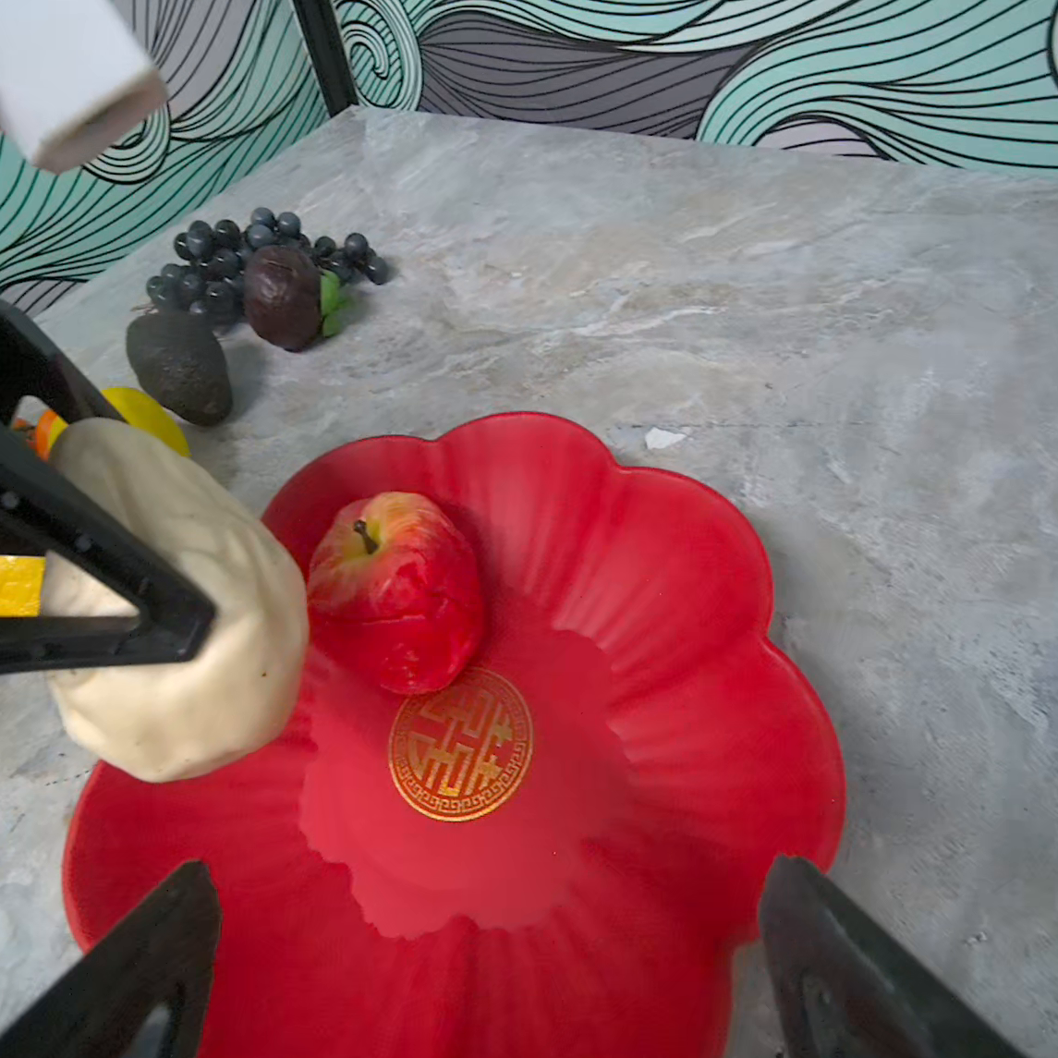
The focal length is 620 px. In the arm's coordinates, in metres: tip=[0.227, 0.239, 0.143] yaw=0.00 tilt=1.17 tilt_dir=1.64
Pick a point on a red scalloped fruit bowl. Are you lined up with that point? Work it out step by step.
Red scalloped fruit bowl: at (507, 951)
Going straight down, the gripper lands at: (549, 992)
Offset right in the picture ≈ -0.014 m
Offset up in the picture ≈ 0.011 m
Picture right, in the arm's axes = (cos(yaw), sin(yaw)) = (cos(0.00), sin(0.00)) = (1.000, 0.000)
Picture up, in the arm's axes = (-sin(yaw), cos(yaw)) = (0.000, 1.000)
Move = offset right × picture right + offset up × picture up = -0.014 × (1.000, 0.000) + 0.011 × (0.000, 1.000) = (-0.014, 0.011) m
Target = tip + move = (0.227, 0.239) + (-0.014, 0.011) = (0.213, 0.250) m
Length of the move = √((-0.014)² + 0.011²) = 0.018 m
Lined up (within 0.02 m)? 0.018 < 0.02, so yes
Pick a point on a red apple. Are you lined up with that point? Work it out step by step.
Red apple: at (397, 612)
Going straight down, the gripper lands at: (549, 992)
Offset right in the picture ≈ -0.043 m
Offset up in the picture ≈ 0.102 m
Picture right, in the arm's axes = (cos(yaw), sin(yaw)) = (cos(0.00), sin(0.00)) = (1.000, 0.000)
Picture up, in the arm's axes = (-sin(yaw), cos(yaw)) = (0.000, 1.000)
Move = offset right × picture right + offset up × picture up = -0.043 × (1.000, 0.000) + 0.102 × (0.000, 1.000) = (-0.043, 0.102) m
Target = tip + move = (0.227, 0.239) + (-0.043, 0.102) = (0.184, 0.341) m
Length of the move = √((-0.043)² + 0.102²) = 0.111 m
Lined up (within 0.02 m)? 0.111 ≥ 0.02, so no
